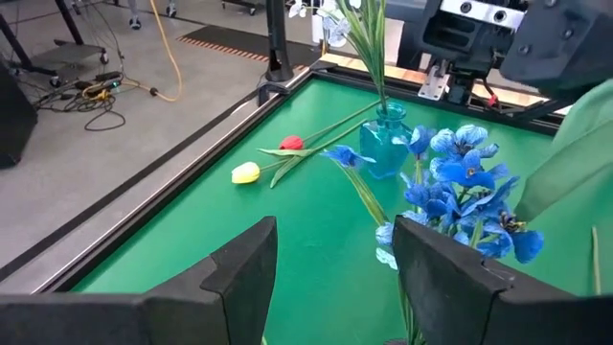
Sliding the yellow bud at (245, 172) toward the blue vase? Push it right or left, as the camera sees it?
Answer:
right
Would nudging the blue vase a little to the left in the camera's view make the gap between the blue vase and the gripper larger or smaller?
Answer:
smaller
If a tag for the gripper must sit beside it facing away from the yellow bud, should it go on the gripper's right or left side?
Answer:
right
